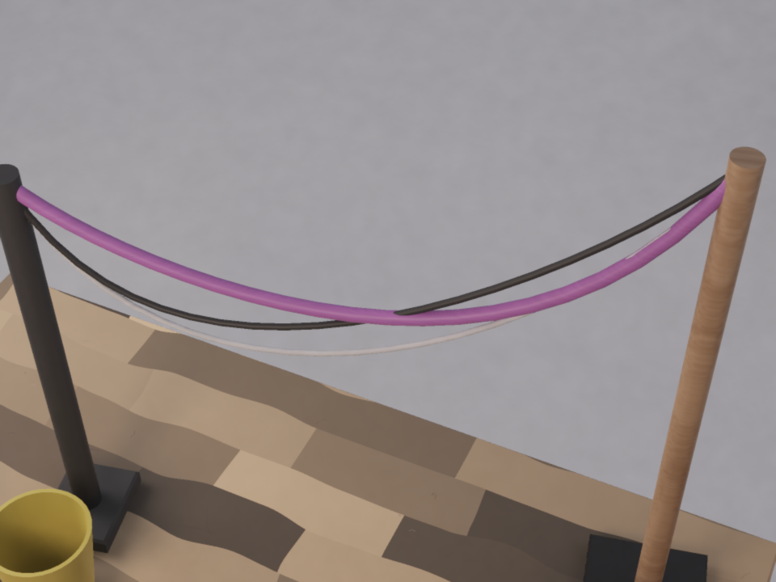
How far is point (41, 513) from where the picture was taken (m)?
~0.92 meters.
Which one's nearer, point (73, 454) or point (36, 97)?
Point (73, 454).
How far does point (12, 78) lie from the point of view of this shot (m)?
~2.77 meters.
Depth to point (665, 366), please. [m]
~2.14 meters.
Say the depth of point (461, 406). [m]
~2.08 meters.
